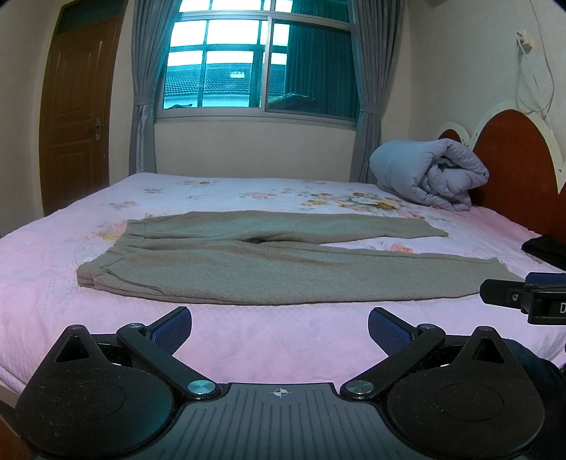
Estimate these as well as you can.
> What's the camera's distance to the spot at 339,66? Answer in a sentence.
Along the camera's viewing axis, the spot at 339,66 is 1.837 meters out.
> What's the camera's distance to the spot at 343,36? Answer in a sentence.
Along the camera's viewing axis, the spot at 343,36 is 1.745 meters out.
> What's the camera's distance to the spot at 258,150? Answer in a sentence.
Along the camera's viewing axis, the spot at 258,150 is 1.870 meters out.
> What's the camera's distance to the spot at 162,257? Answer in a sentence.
Along the camera's viewing axis, the spot at 162,257 is 0.418 meters out.
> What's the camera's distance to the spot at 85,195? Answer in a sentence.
Along the camera's viewing axis, the spot at 85,195 is 1.734 meters out.
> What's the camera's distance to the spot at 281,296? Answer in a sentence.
Along the camera's viewing axis, the spot at 281,296 is 0.337 meters out.
